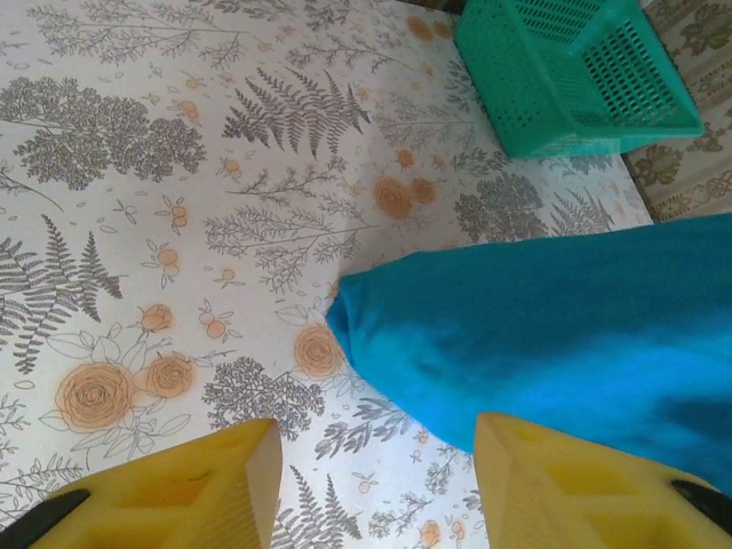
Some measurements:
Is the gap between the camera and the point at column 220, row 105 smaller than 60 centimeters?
yes

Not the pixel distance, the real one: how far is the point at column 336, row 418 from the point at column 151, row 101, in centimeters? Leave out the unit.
28.3

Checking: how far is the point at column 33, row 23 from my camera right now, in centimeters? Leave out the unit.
32.2

